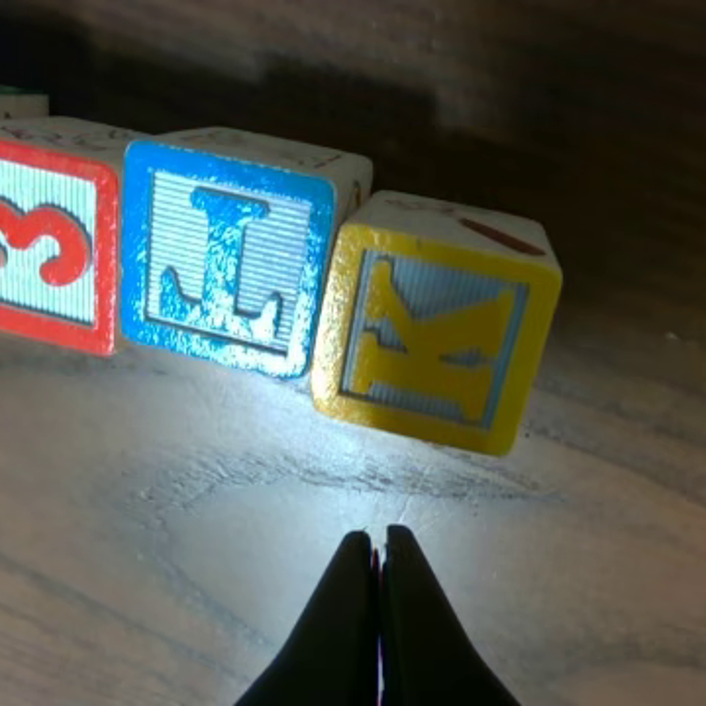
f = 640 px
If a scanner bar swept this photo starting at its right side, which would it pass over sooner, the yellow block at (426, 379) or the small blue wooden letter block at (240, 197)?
the yellow block
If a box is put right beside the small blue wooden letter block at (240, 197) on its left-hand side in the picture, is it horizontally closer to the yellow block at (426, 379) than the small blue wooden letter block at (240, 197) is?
no
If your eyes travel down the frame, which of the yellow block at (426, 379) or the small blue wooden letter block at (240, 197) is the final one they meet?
the yellow block
